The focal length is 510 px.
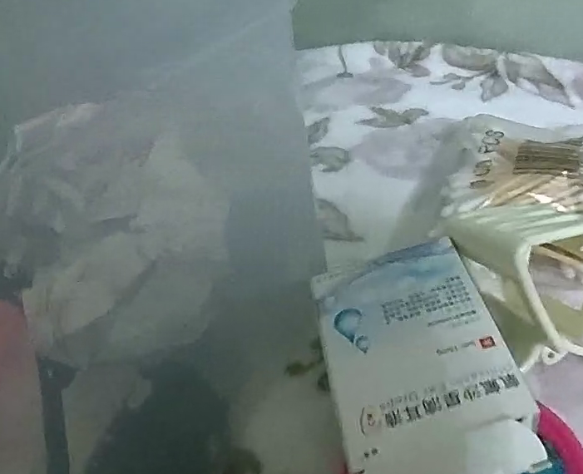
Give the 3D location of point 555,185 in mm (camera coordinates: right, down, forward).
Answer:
(86, -21, 155)

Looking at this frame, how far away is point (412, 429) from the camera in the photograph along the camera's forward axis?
0.104m

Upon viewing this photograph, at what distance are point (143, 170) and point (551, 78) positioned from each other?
9.37 inches

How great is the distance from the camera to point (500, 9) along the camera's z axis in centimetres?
25.8

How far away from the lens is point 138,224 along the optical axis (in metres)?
0.122

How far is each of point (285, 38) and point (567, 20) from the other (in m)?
0.211

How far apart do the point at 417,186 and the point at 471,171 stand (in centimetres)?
3.6

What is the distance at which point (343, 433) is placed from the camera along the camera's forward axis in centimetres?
11.0

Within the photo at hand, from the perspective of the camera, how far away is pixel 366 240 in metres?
0.196

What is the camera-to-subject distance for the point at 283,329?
0.163 meters

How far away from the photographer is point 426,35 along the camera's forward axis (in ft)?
0.973

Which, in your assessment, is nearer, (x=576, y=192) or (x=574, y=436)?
(x=574, y=436)

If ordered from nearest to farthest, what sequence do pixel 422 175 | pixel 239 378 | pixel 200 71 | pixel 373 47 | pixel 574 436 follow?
pixel 200 71
pixel 574 436
pixel 239 378
pixel 422 175
pixel 373 47

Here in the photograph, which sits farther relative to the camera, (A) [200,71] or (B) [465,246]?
(B) [465,246]

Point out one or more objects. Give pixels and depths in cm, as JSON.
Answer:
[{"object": "translucent container", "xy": [37, 205], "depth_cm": 12.5}]

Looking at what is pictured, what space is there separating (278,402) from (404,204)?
0.098 m

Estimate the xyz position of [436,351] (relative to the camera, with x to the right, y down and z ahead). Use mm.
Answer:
(35, 27, 117)

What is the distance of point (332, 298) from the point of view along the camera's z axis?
0.475 ft
